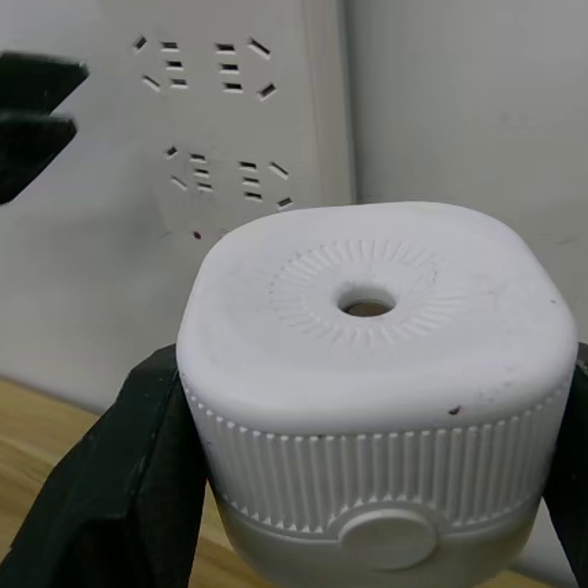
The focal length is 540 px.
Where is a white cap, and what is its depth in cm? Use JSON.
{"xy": [379, 447], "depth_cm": 6.2}
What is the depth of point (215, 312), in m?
0.077
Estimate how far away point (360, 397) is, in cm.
6.1
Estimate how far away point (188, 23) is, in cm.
17.8
